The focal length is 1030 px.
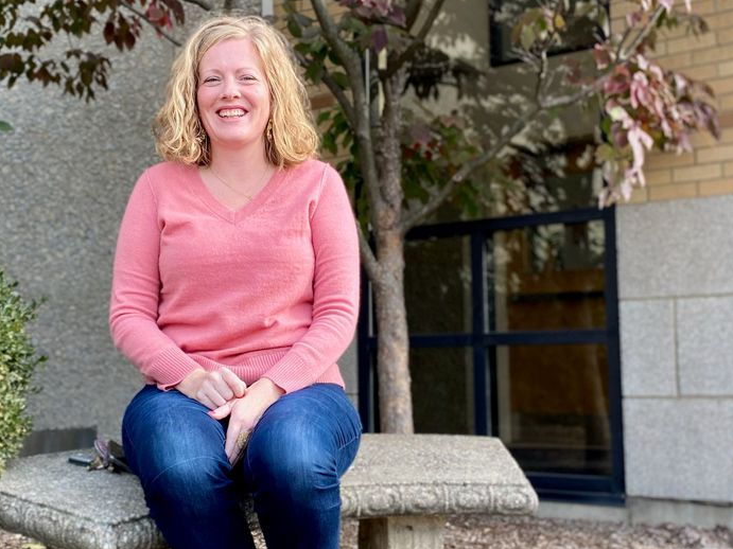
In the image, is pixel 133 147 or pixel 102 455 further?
pixel 133 147

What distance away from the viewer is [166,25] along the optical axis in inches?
171

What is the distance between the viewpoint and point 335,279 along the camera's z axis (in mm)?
2476

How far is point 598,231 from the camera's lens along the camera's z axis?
189 inches

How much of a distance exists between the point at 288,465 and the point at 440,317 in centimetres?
324

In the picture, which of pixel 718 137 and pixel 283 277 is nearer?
pixel 283 277

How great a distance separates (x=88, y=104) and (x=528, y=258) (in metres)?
2.42

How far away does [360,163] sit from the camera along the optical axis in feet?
14.9

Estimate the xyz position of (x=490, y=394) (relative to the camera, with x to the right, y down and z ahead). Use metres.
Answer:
(0.60, 0.59, 5.04)

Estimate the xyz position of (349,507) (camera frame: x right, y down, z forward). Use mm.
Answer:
(-41, 548, 2425)

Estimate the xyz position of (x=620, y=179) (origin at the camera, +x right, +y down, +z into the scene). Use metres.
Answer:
(0.99, -0.37, 4.12)

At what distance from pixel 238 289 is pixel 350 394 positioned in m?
3.00

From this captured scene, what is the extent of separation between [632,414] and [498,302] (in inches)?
33.6

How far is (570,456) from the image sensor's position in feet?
15.9

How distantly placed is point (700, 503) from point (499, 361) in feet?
3.70

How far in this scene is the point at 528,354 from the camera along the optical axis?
4954 mm

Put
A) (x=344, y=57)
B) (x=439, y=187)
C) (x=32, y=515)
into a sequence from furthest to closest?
1. (x=439, y=187)
2. (x=344, y=57)
3. (x=32, y=515)

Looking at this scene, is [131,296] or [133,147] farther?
[133,147]

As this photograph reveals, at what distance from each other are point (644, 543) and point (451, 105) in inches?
88.0

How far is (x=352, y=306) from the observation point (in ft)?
8.21

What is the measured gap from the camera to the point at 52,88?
17.8ft

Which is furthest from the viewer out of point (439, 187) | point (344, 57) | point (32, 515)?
point (439, 187)

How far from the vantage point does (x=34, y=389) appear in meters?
2.95
